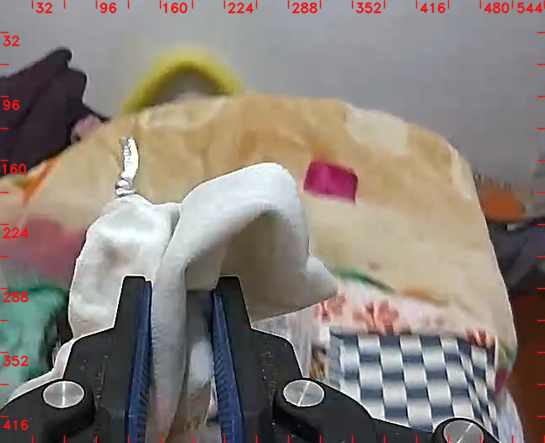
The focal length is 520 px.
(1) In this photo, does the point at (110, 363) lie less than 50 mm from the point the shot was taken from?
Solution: no
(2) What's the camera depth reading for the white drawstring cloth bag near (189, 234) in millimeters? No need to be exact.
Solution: 113 mm
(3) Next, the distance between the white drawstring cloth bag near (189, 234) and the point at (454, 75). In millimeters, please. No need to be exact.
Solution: 1661 mm
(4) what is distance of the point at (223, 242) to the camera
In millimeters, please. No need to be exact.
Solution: 114 mm
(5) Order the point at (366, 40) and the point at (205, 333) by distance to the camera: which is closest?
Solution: the point at (205, 333)
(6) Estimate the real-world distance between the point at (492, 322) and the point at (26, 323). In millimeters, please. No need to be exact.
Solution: 514 mm
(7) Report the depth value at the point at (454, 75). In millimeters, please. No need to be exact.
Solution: 1582 mm
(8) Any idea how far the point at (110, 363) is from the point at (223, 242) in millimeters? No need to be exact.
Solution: 38 mm
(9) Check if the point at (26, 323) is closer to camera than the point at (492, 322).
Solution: yes
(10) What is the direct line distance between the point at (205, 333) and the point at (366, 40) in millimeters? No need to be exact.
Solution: 1568 mm
